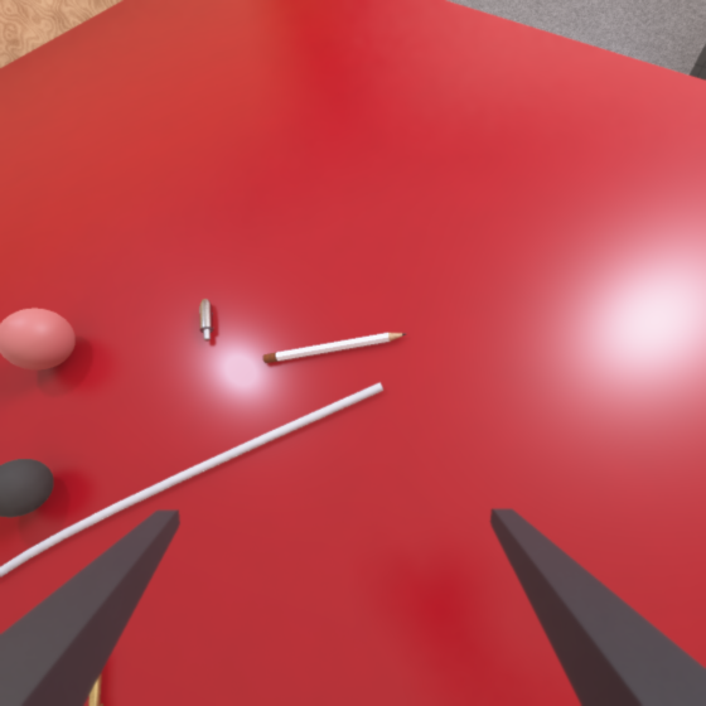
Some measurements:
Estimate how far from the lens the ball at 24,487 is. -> 287 mm or so.
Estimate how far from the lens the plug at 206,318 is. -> 356 mm or so.
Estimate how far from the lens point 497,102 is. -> 432 mm or so.
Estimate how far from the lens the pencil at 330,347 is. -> 320 mm or so.
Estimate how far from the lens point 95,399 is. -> 352 mm or so.
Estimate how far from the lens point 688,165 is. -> 343 mm or so.
